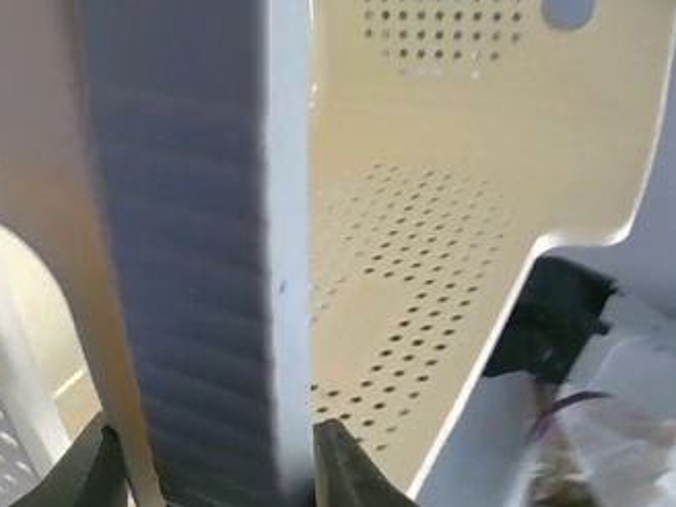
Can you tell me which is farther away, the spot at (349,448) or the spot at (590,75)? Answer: spot at (590,75)
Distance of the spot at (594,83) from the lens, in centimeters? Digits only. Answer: 43.2
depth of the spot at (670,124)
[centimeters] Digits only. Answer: 82.5
